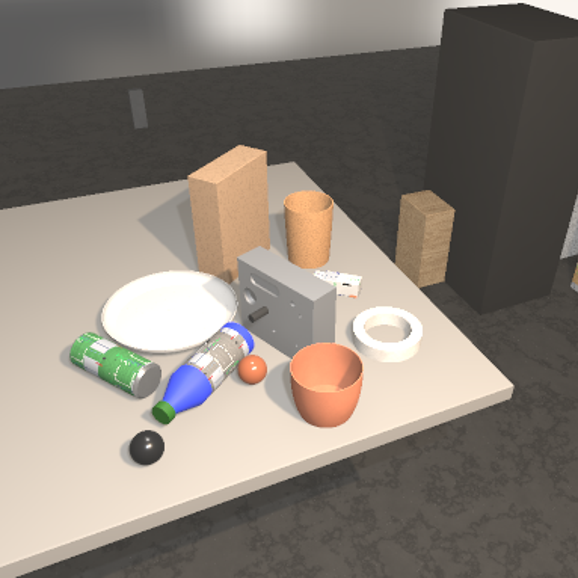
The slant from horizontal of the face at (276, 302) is 88 degrees.
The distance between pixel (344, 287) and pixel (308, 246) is 10.9 centimeters.
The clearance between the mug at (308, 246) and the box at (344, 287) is 4.2 centimeters.
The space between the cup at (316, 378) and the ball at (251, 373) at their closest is 5.2 centimeters.
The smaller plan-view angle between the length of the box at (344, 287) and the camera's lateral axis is 18 degrees.
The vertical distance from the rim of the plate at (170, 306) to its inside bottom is 1.8 centimeters.
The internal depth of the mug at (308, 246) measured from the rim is 11.6 centimeters.
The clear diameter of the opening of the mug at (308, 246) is 8.5 centimeters.
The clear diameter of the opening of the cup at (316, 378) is 9.5 centimeters.
